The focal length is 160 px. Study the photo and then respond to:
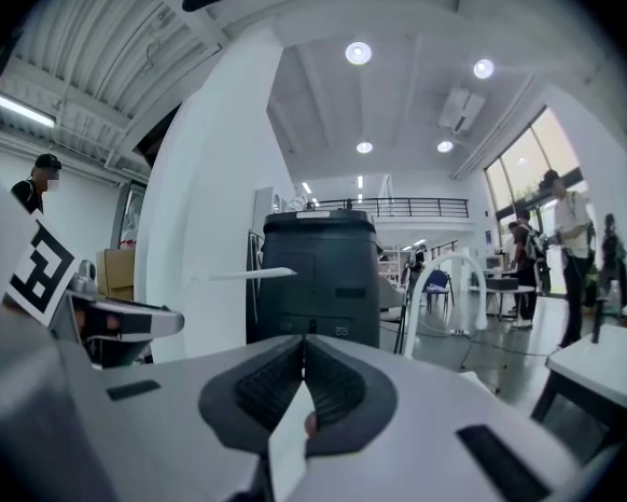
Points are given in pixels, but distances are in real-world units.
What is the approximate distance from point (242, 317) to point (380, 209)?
19.652ft

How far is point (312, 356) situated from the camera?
93mm

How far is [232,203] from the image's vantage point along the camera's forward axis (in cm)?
45.3

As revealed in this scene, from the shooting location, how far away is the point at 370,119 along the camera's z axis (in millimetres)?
3960

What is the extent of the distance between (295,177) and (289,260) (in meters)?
6.235

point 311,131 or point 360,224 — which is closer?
point 360,224

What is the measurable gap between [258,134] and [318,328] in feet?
2.704

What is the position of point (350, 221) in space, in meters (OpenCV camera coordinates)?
(0.144, -0.115, 0.619)

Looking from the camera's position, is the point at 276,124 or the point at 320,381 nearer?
the point at 320,381

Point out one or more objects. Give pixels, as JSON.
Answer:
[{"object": "squeegee blade", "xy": [253, 274]}]

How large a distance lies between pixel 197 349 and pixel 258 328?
1.270ft

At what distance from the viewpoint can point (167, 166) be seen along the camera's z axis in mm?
334

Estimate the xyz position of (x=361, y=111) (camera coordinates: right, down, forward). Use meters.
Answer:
(1.415, -4.005, 3.769)

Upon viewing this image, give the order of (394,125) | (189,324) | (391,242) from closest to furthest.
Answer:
1. (189,324)
2. (394,125)
3. (391,242)

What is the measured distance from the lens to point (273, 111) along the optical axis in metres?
3.902

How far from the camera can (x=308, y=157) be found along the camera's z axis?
557.9 centimetres

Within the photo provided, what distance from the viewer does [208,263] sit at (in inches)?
14.52

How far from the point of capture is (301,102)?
3679 millimetres
